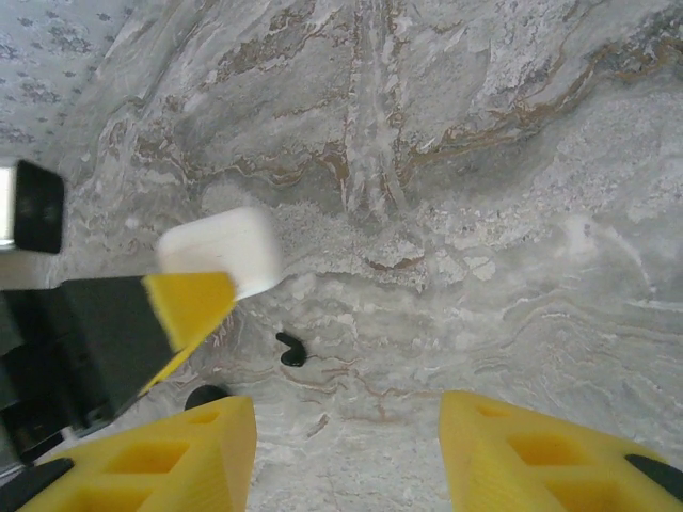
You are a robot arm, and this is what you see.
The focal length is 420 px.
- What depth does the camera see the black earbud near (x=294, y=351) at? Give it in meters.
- 0.279 m.
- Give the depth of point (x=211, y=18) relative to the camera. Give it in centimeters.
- 38.5 cm.
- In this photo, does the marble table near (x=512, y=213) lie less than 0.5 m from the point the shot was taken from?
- Yes.
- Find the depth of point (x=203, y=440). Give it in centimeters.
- 7.0 cm.
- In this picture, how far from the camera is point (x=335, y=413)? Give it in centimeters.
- 26.4 cm.
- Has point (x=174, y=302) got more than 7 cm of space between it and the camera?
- Yes.
